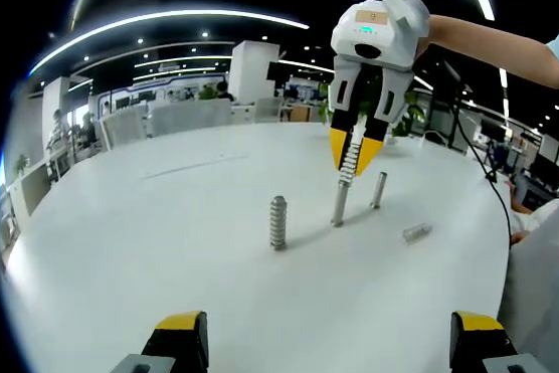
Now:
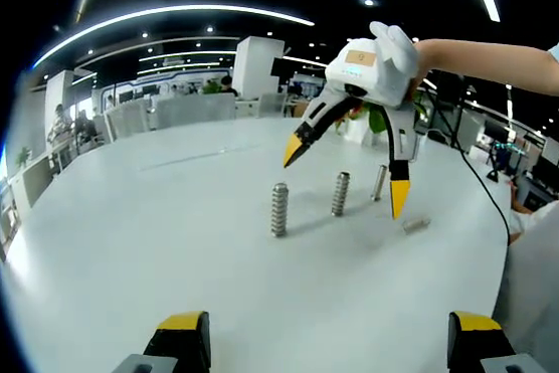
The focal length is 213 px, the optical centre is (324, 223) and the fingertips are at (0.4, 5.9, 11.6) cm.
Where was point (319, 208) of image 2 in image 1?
[318, 220]
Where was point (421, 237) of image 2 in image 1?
[422, 244]
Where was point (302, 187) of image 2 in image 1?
[300, 199]
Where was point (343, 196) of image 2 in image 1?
[342, 205]
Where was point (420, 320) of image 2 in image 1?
[421, 325]
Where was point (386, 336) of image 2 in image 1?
[388, 345]
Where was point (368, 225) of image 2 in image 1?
[368, 235]
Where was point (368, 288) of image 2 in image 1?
[370, 299]
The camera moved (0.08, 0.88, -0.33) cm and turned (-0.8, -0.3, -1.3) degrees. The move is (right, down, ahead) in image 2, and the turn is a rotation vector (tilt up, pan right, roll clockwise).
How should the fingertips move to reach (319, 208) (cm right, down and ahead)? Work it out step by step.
Match in image 1: (318, 220)
Lens distortion: small
With the camera's turn undone = (318, 220) rotated by (0.8, 0.3, 1.3) degrees = (319, 217)
Shift in y = 217 - 208 = 9 px, too small to triangulate
Depth by eye ≈ 29.3 cm
Right of the camera = (x - centre x) × depth / focal length = (319 - 324) × 29.3 / 213 = -0.7 cm
Down from the camera = (y - centre y) × depth / focal length = (208 - 223) × 29.3 / 213 = -2.1 cm
From the fingertips = (right, down, depth) - fingertips = (-0.7, -2.1, 29.3) - (0.4, 5.9, 11.6) = (-1.1, -8.0, 17.7) cm
Between the fingers? no
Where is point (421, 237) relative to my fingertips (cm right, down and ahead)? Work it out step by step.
Match in image 1: (422, 244)
Lens distortion: small
With the camera's turn undone = (422, 244) rotated by (0.8, 0.3, 1.3) degrees = (423, 243)
Shift in y = 243 - 237 = 6 px, too small to triangulate
Depth by eye ≈ 27.2 cm
Right of the camera ≈ 13.4 cm
Down from the camera ≈ 1.8 cm
From the fingertips = (right, down, depth) - fingertips = (13.4, 1.8, 27.2) - (0.4, 5.9, 11.6) = (13.0, -4.1, 15.6) cm
Between the fingers? no
